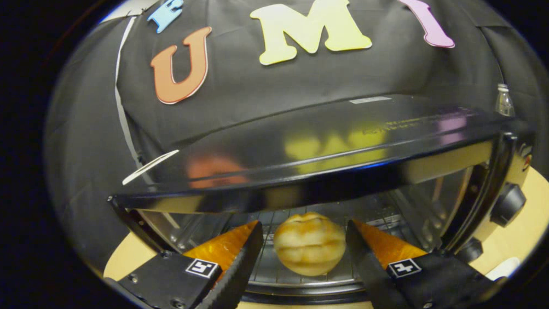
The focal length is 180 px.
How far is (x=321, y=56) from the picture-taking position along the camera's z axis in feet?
1.401

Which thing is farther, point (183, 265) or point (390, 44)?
point (390, 44)

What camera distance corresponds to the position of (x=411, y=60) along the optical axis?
34.1 cm

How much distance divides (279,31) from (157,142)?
0.607 metres

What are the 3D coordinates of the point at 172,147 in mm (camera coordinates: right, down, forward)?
(-387, -29, 576)

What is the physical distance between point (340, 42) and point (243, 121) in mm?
409

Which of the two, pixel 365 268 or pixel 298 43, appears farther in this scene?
pixel 298 43

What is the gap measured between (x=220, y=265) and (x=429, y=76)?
68.3 centimetres

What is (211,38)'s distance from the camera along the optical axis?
45.4 cm

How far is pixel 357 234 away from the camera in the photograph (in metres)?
0.110

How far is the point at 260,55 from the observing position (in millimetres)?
461

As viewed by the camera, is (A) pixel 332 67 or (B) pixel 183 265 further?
(A) pixel 332 67

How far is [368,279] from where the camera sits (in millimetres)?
68

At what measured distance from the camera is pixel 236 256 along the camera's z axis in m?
0.094

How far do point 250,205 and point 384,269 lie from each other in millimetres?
82

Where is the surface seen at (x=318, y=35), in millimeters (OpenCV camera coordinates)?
(116, -413, 406)

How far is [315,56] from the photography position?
1.416ft

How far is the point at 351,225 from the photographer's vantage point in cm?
13.1

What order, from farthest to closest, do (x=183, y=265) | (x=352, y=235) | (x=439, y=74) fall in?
1. (x=439, y=74)
2. (x=352, y=235)
3. (x=183, y=265)

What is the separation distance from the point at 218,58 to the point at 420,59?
0.660m

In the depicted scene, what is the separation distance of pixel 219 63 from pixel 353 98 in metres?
0.441

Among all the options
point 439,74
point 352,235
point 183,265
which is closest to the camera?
point 183,265

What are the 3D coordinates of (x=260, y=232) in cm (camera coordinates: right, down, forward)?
(-1.5, 7.9, 14.5)
